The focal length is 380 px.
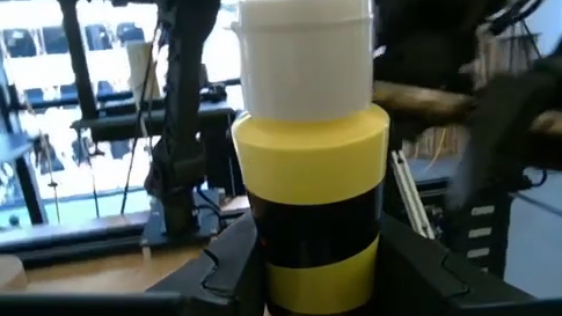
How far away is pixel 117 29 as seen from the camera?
2.731 meters

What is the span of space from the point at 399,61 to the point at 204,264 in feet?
0.607

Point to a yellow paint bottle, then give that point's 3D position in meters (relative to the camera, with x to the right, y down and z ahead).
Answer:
[311, 175], at (0.005, 0.003, 0.069)

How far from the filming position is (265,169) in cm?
7.2

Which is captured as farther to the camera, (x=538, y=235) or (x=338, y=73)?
(x=538, y=235)

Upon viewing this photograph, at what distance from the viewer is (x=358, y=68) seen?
67 millimetres

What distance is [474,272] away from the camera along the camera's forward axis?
0.067 m

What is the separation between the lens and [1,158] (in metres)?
1.674

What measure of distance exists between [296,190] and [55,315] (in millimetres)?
44

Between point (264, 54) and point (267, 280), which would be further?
point (267, 280)

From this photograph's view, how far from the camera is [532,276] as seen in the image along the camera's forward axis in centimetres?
177.1

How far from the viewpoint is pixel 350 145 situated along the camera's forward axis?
0.067 meters

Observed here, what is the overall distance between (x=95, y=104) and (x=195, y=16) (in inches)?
29.35

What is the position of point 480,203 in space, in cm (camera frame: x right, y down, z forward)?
(36.2, 8.2, 68.2)

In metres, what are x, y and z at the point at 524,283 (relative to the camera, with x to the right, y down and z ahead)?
(1.122, 0.577, 1.729)

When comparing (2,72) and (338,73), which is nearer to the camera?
(338,73)

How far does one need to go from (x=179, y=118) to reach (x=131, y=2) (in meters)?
0.801

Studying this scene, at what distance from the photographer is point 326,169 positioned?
0.068 m
